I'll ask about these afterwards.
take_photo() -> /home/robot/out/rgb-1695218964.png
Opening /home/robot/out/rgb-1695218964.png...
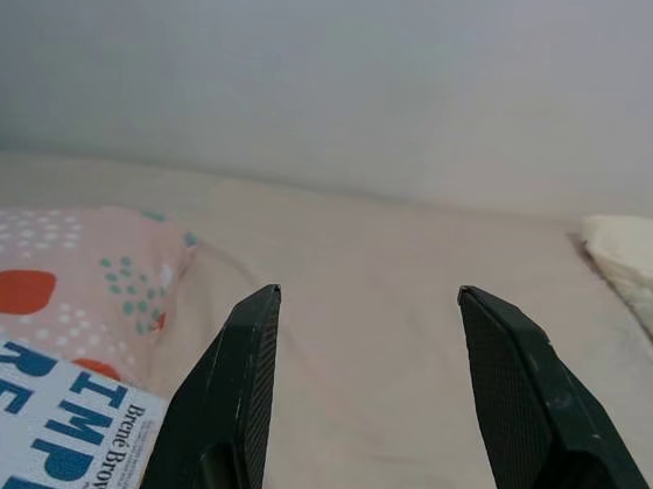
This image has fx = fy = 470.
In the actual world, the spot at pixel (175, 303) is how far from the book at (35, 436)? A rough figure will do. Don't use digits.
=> twelve inches
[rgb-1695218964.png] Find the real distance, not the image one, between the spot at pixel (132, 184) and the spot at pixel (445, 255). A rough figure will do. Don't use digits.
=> twenty-three inches
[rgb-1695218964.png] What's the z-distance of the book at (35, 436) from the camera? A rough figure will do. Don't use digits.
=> twelve inches
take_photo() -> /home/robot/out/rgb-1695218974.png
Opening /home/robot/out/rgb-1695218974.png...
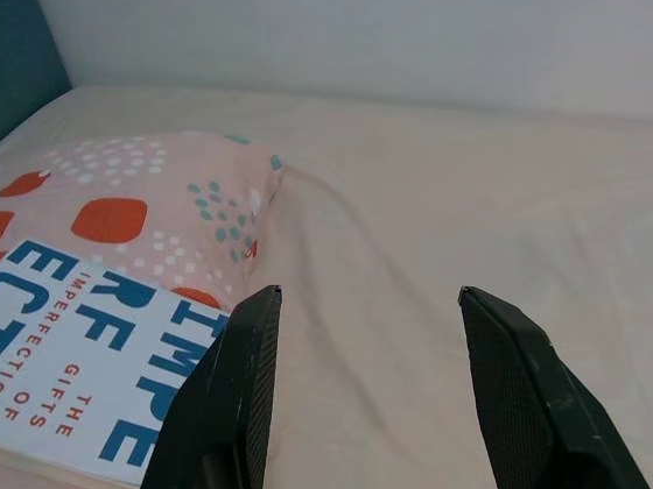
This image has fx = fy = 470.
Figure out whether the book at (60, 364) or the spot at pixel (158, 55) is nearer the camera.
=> the book at (60, 364)
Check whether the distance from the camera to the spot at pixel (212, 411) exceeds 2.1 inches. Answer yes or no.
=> yes
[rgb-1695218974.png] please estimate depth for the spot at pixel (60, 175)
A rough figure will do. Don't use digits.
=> eighteen inches
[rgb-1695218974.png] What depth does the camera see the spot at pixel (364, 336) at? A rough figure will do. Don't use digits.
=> nineteen inches
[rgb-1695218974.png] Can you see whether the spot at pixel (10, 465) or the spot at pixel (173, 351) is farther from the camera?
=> the spot at pixel (173, 351)
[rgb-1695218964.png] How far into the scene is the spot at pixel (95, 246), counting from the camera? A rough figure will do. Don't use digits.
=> twenty inches
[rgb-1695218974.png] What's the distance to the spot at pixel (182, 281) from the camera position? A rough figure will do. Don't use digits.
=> fifteen inches
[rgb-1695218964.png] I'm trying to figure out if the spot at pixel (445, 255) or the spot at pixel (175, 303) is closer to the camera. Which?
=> the spot at pixel (175, 303)
